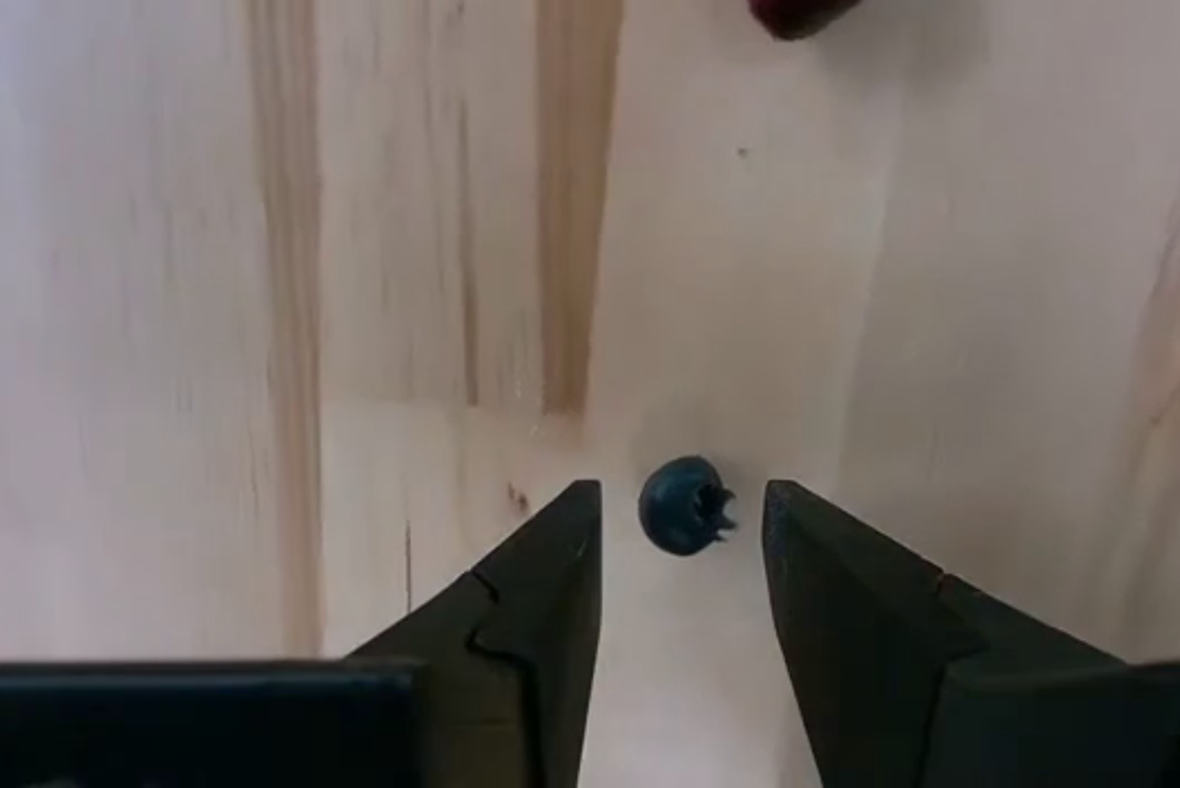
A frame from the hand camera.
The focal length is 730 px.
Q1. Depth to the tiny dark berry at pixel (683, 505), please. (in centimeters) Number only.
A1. 11.5

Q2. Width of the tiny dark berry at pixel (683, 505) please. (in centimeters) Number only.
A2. 1.5

